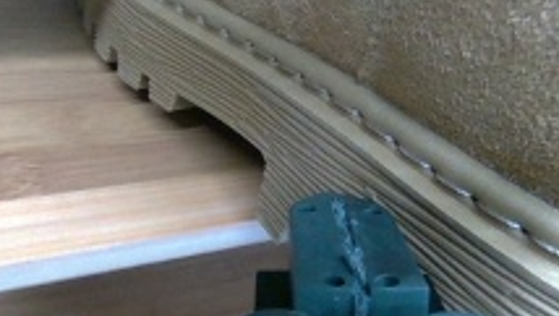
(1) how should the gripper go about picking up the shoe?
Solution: open the jaws wide enough to get around a firm edge of the shoe, then grip it steadily and lift slowly so it doesn't twist or slip.
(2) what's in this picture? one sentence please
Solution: a close-up of a tan shoe or boot with a ribbed sole and stitching along its edge, resting on a wooden surface, with a dark green gripper finger in front of it.
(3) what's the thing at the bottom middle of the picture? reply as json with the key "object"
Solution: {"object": "dark green gripper finger"}
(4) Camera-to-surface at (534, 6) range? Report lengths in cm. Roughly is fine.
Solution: It's 10 cm away.
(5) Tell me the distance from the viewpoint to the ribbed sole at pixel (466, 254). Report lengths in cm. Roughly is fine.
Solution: The ribbed sole at pixel (466, 254) sits about 9 cm away.
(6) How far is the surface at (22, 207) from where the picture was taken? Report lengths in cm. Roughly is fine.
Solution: About 14 cm from the camera.
